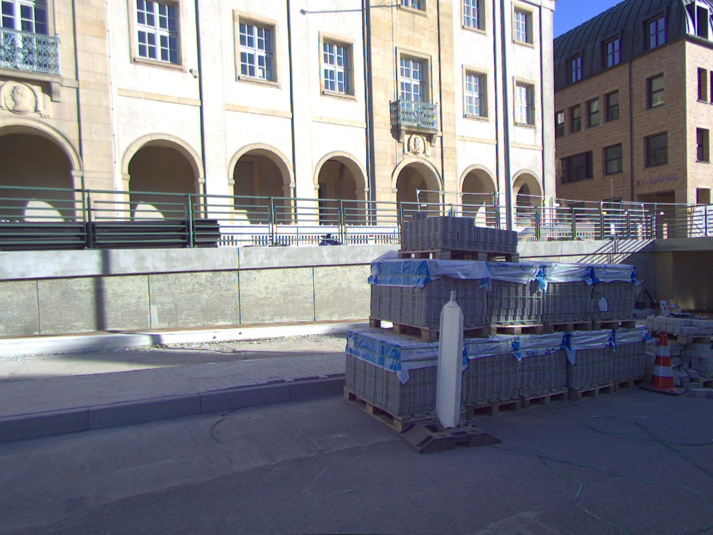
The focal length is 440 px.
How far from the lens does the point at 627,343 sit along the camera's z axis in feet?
19.8

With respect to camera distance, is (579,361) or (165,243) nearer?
(579,361)

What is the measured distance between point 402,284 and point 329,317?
711 cm

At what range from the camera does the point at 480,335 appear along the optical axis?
15.3 ft

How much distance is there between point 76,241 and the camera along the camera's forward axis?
29.7ft

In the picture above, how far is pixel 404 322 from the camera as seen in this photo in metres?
4.64

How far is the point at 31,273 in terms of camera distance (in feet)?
27.9

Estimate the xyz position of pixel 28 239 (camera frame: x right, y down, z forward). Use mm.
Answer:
(-6443, -534, 8528)

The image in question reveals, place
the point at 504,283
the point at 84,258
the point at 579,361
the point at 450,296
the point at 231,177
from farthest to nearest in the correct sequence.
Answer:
1. the point at 231,177
2. the point at 84,258
3. the point at 579,361
4. the point at 504,283
5. the point at 450,296

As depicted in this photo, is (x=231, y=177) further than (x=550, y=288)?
Yes

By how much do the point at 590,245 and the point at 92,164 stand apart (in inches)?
698

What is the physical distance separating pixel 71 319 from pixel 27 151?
9199mm

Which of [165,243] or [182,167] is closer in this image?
[165,243]

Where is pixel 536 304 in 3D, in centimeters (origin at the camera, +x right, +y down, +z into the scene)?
(211, 42, 517)

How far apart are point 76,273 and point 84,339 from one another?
1413 millimetres

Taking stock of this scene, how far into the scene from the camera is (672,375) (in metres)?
5.90

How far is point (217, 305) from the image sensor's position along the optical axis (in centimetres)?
1035

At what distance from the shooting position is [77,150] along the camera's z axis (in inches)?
509

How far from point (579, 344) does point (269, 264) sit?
298 inches

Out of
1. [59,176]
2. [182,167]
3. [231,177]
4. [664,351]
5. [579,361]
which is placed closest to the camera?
[579,361]

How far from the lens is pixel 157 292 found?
31.7 ft

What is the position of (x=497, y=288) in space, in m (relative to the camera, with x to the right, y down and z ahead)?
(1.58, 0.23, 4.92)

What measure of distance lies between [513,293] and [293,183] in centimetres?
1269
